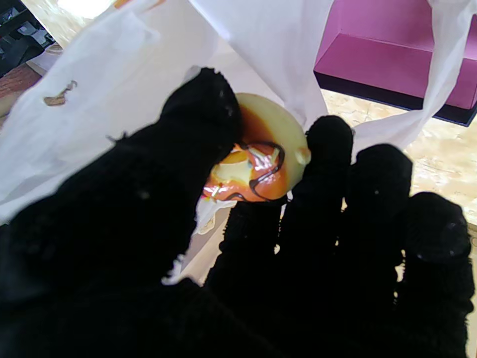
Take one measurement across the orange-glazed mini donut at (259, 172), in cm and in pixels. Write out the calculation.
Actual span ≈ 3.8 cm
Edges: (247, 201), (280, 106)
Span in pixels = sqrt((280 - 247)^2 + (201 - 106)^2) = 101 px
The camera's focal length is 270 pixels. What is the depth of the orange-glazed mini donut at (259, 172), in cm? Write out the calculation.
Depth = focal length * actual span / span in pixels = 270 * 3.8 / 101 = 10.2 cm
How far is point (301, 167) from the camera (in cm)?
10.4
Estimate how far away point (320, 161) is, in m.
0.106
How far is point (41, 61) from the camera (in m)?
0.790
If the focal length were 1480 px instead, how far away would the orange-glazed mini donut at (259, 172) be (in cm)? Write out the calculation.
Depth = focal length * actual span / span in pixels = 1480 * 3.8 / 101 = 55.7 cm
